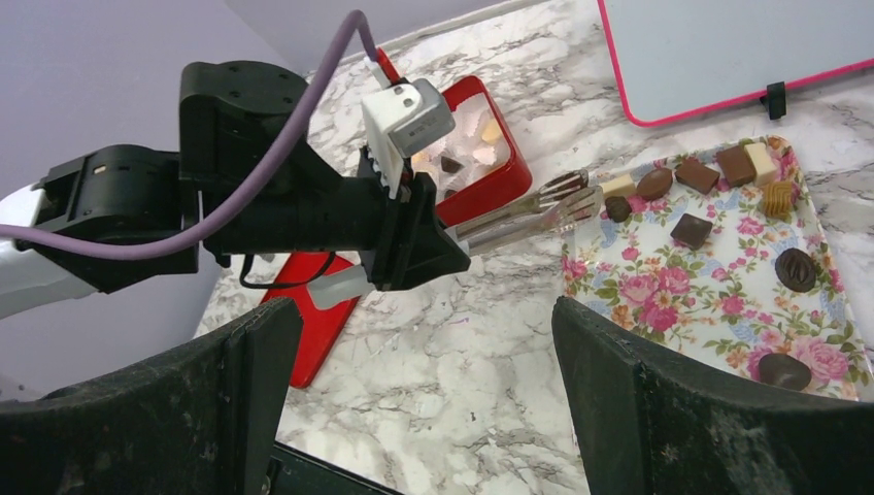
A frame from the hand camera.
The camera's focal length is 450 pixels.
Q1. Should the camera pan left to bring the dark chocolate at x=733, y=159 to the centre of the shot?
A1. No.

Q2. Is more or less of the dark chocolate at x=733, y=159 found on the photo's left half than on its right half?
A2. Less.

